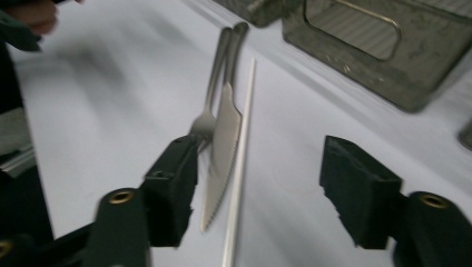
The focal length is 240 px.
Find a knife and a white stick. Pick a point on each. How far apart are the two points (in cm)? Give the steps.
Knife: at (225, 136), depth ≈ 19.7 cm
White stick: at (232, 229), depth ≈ 15.8 cm
Difference across the image ≈ 6.1 cm
Depth difference = 19.7 - 15.8 = 3.9 cm
Total distance = √(difference across the image² + depth difference²) = √(6.1² + 3.9²) = 7.2 cm
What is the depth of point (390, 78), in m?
0.178
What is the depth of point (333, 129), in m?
0.187
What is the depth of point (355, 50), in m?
0.188
